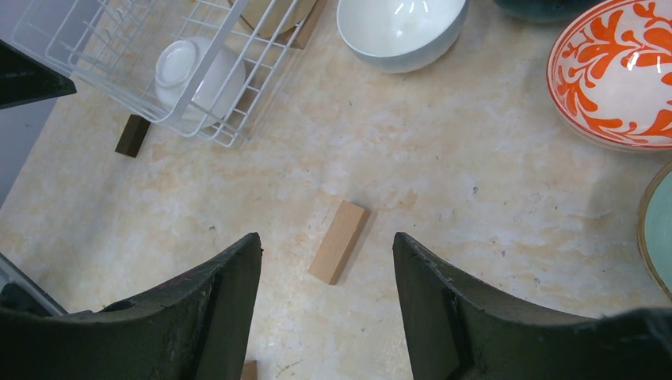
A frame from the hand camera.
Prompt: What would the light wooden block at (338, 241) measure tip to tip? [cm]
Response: 7 centimetres

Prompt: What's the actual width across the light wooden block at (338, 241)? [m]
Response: 0.03 metres

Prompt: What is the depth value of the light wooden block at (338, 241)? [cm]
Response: 31 centimetres

